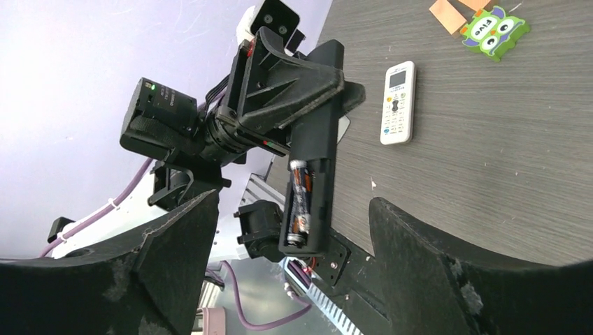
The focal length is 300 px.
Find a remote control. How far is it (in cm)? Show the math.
Position in the image: (400, 75)
Edges: (383, 102), (413, 103)
Span in the image = √((413 − 383)² + (103 − 102)²) = 30 px
Physical span ≈ 4.8 cm
Distance from the camera = focal length × physical span ÷ span in the image = 300 × 4.8 ÷ 30 = 48.0 cm
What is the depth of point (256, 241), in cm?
45.6
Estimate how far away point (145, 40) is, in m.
0.604
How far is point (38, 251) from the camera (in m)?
0.609
